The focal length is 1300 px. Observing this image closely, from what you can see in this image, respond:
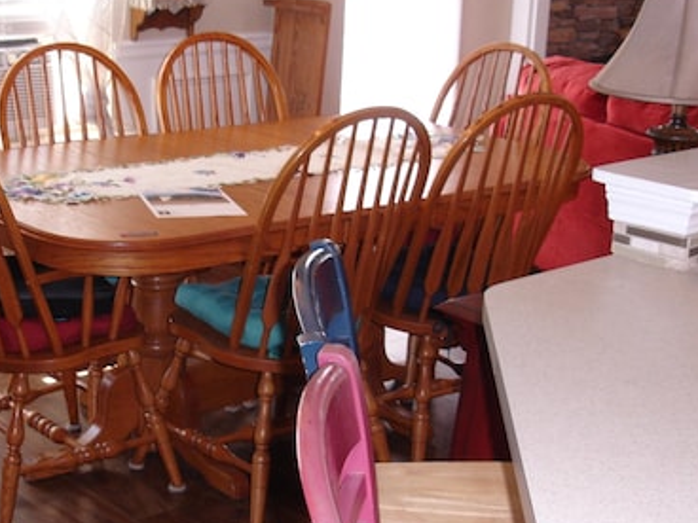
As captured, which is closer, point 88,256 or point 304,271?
point 304,271

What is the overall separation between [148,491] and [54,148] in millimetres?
941

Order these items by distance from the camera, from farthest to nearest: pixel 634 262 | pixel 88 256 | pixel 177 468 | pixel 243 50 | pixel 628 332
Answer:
1. pixel 243 50
2. pixel 177 468
3. pixel 88 256
4. pixel 634 262
5. pixel 628 332

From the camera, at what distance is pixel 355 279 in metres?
2.82

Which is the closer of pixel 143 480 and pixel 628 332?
pixel 628 332

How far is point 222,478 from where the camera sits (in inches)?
120

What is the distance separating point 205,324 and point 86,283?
320mm

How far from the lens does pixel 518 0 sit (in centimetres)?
579

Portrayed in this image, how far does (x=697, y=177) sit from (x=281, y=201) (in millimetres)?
1022

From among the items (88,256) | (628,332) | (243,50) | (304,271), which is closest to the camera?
(304,271)

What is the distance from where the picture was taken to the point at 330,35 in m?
4.93

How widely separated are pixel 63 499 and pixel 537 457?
6.08ft

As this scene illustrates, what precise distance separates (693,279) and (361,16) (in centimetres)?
356

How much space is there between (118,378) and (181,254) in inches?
22.5

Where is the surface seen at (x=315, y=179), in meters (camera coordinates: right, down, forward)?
(-0.08, -0.20, 3.10)

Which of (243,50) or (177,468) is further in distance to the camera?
(243,50)

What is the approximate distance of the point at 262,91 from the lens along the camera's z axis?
482cm

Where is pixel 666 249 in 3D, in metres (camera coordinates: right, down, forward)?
(0.50, -0.02, 2.11)

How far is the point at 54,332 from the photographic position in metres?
2.73

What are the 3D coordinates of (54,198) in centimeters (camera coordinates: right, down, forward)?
(-65, -14, 284)

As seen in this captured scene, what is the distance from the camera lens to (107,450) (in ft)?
9.74

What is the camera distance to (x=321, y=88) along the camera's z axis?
493cm

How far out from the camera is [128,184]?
9.85 feet
